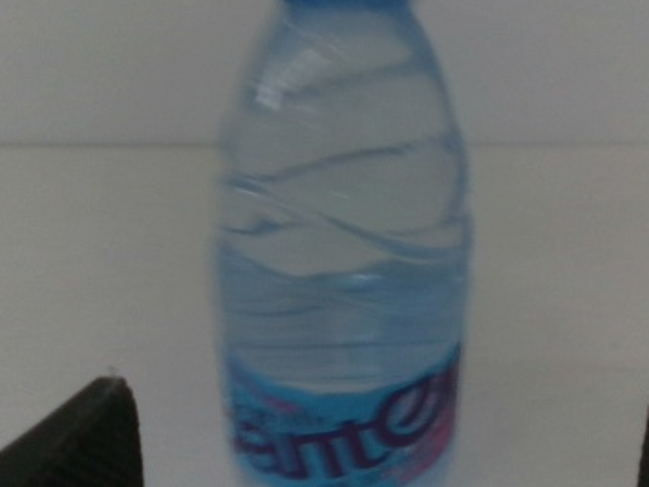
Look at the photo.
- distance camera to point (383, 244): 18.9 cm
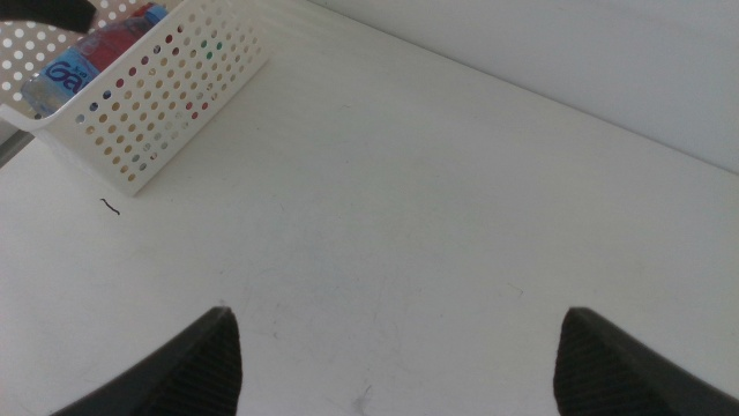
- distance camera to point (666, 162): 51.9 cm
